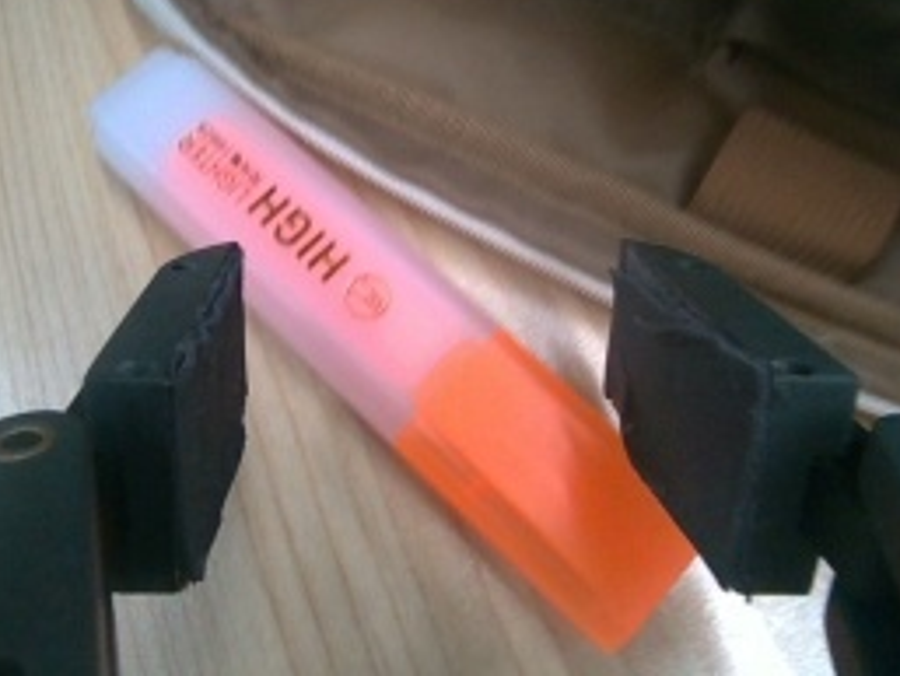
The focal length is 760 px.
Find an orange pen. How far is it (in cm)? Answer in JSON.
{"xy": [492, 425], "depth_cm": 10.6}
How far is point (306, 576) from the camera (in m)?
0.114
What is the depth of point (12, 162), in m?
0.149
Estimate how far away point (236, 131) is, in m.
0.130
